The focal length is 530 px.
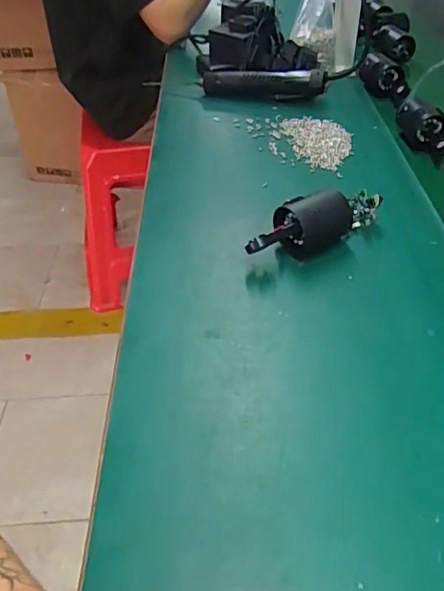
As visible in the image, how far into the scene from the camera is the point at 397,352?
46.0 cm

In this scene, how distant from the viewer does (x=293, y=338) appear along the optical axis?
0.477 m

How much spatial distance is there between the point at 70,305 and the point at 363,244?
1220mm

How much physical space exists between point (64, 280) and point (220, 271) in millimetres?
1226

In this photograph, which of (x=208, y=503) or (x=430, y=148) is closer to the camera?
(x=208, y=503)

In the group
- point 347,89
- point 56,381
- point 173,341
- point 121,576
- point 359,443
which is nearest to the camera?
point 121,576

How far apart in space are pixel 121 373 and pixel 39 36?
69.65 inches

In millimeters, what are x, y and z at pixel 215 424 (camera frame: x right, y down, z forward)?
(-4, 96, 416)

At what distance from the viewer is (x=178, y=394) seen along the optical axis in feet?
1.427

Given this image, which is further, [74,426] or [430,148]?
[74,426]

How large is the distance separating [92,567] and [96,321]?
1.252 meters

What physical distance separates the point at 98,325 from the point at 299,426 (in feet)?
3.990

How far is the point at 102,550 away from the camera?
0.358m

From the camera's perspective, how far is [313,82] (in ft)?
2.724

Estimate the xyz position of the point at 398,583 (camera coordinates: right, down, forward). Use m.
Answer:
(0.107, 0.173, 0.333)

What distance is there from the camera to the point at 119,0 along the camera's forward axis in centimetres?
106.1

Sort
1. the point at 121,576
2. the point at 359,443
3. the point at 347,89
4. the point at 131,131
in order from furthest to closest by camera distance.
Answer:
the point at 131,131 > the point at 347,89 > the point at 359,443 > the point at 121,576

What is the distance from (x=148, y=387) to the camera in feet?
1.432

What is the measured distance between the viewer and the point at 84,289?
1637mm

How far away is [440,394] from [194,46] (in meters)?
0.886

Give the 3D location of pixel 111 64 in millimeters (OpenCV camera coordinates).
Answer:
(-248, -521, 1182)

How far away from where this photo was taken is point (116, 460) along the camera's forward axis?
38.9 centimetres
